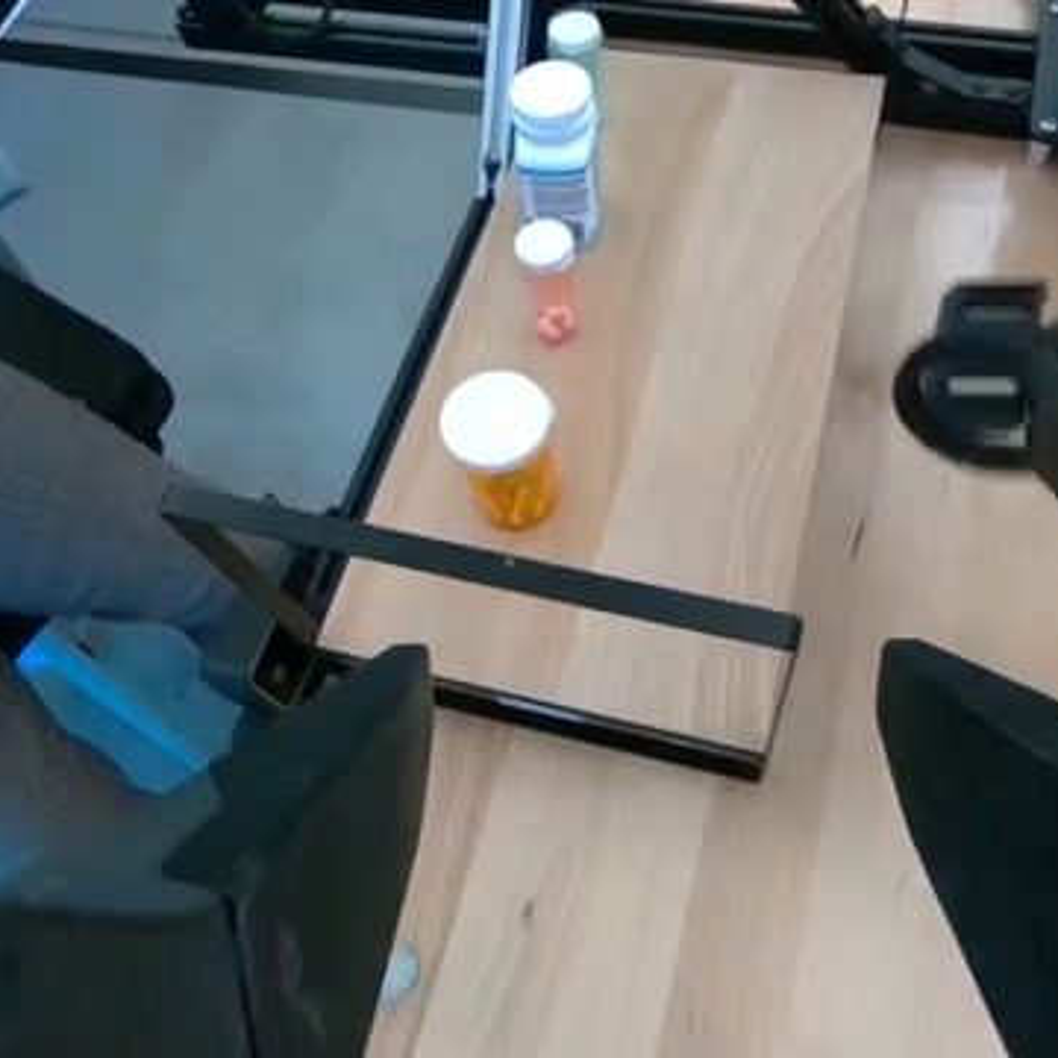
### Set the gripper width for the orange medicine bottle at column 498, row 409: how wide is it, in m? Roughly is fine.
0.04 meters

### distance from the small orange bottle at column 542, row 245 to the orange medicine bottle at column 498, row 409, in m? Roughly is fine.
0.09 meters

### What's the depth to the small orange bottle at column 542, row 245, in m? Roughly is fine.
0.43 meters

